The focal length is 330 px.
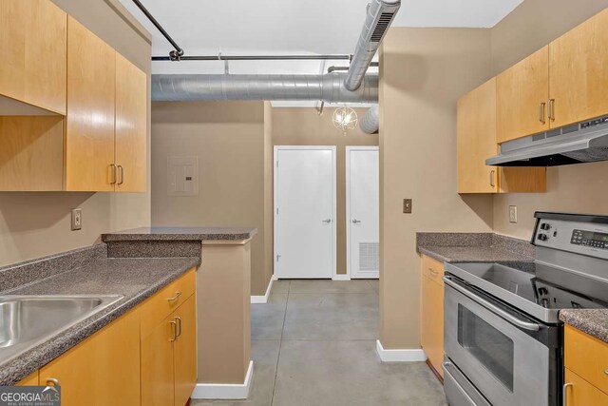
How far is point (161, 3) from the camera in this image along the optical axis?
2379 millimetres

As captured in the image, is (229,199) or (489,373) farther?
(229,199)

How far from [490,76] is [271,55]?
1963mm

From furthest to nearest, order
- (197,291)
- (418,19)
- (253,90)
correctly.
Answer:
1. (253,90)
2. (418,19)
3. (197,291)

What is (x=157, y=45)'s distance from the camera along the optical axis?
3.02 m

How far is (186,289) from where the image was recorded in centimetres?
192

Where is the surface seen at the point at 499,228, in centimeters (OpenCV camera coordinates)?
(155, 20, 258)

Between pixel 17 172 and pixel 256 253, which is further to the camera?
pixel 256 253

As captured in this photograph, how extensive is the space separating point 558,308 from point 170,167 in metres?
3.95

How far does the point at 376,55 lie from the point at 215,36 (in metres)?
1.67

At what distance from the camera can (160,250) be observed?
6.88 feet

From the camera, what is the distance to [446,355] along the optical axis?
2057 mm

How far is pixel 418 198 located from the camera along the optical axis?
2.64m

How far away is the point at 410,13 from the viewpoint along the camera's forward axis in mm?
2463

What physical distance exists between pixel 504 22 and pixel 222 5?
7.03ft

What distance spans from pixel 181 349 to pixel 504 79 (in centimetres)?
253

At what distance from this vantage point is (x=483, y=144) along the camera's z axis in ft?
7.39

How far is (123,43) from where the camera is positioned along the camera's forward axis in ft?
7.68

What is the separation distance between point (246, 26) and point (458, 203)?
226 cm

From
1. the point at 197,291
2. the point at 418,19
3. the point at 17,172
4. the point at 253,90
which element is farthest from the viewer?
the point at 253,90

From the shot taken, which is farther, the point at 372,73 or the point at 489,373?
the point at 372,73

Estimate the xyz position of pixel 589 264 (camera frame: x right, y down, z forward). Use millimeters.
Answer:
(1418, 307, 1619)

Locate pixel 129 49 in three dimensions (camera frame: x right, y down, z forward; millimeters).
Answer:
(-1299, -1140, 2430)
